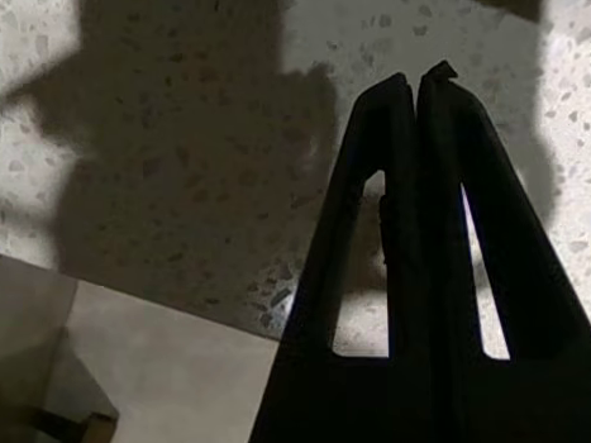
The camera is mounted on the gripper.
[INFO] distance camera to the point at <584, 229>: 23.1 cm.
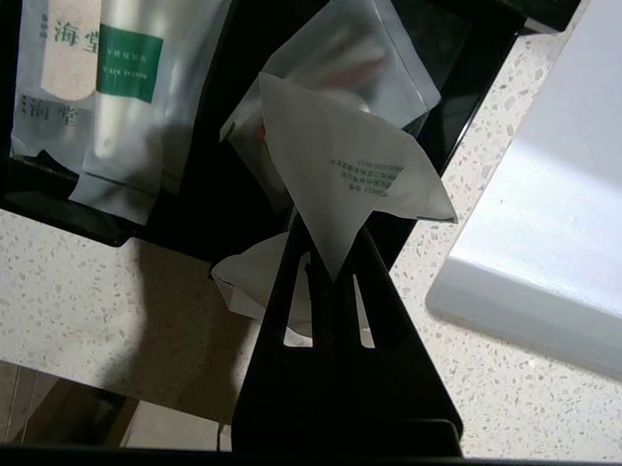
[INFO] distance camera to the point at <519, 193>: 39.4 cm.
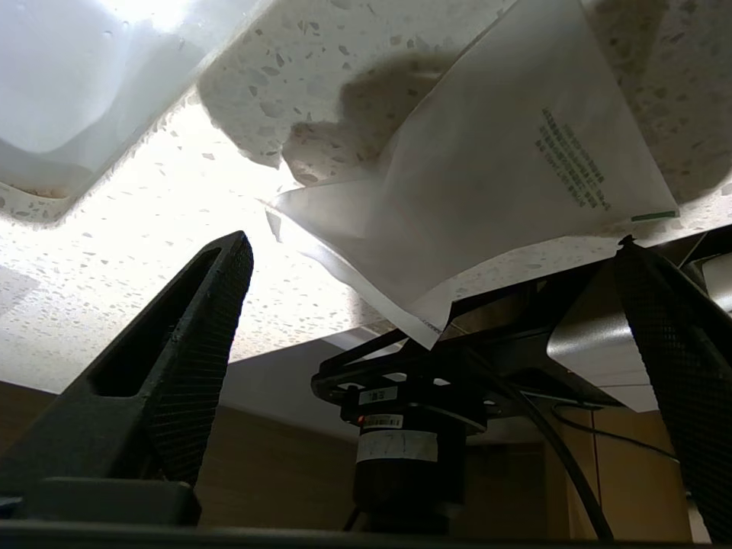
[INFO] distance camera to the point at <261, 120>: 13.2 cm.
